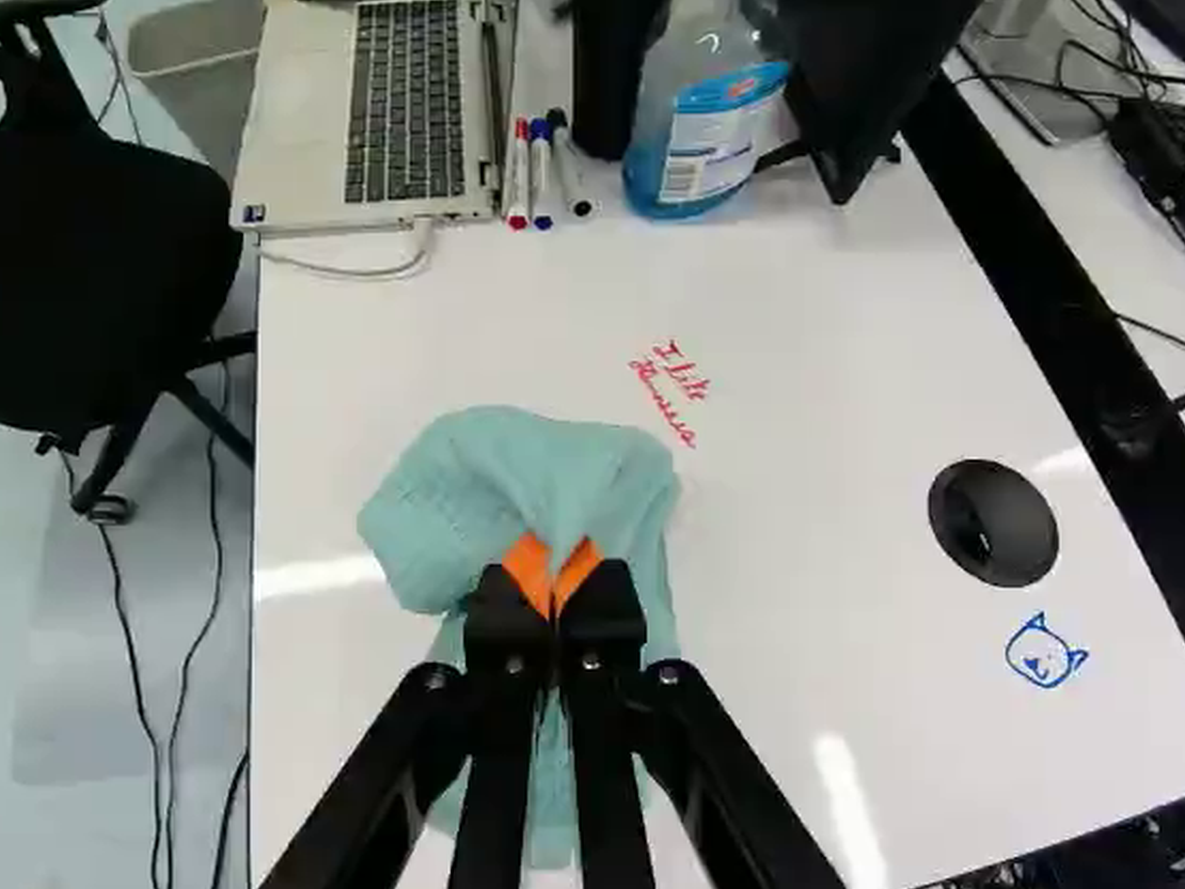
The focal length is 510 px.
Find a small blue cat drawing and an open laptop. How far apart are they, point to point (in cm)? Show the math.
Small blue cat drawing: at (1047, 654), depth ≈ 32.0 cm
Open laptop: at (413, 105), depth ≈ 47.9 cm
Gap in the image plane ≈ 63.9 cm
Depth gap = 47.9 − 32.0 = 15.9 cm
Distance = √(gap in the image plane² + depth gap²) = √(63.9² + 15.9²) = 65.8 cm
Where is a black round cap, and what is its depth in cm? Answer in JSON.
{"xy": [996, 526], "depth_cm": 35.0}
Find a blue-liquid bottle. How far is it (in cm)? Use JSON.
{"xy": [705, 118], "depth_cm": 36.1}
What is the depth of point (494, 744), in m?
0.108
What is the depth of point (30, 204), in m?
0.759
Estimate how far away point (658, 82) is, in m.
0.358
